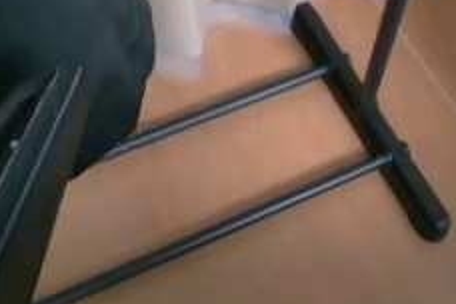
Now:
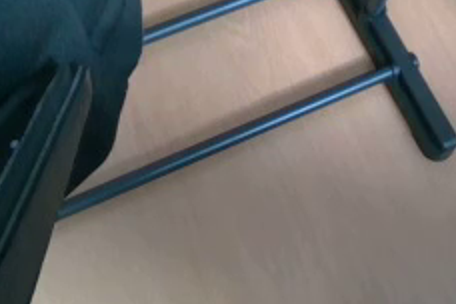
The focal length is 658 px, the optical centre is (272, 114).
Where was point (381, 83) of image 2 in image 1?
[376, 169]
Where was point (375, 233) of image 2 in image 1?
out of view
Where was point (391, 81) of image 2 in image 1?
[385, 167]
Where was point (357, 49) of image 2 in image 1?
[353, 141]
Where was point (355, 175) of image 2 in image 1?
[354, 256]
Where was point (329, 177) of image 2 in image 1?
[329, 258]
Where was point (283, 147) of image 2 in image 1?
[285, 231]
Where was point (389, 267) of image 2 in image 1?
out of view
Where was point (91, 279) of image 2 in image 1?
out of view
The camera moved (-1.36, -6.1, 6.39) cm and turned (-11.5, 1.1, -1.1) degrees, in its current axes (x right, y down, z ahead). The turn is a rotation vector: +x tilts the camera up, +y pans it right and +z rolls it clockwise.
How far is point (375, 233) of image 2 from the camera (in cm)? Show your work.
Match in image 1: out of view, so can't triangulate
Depth by eye ≈ 76.3 cm
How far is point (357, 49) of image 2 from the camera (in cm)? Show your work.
Match in image 1: (353, 141)
Lens distortion: small
Corrected for the turn = (353, 141) rotated by (11.5, -1.1, 1.1) degrees = (342, 10)
Disparity in y = 10 − 49 = -39 px
Pixels from centre = 10 − 114 = -104 px
Depth = (focal length × move down − pixels from centre × move ahead) ÷ disparity = (658 × (-6.1) − (-104) × 6.39) ÷ (-39) = (-4013.8 − (-664.56)) ÷ (-39) = -3349.24 ÷ (-39) = 85.9 cm
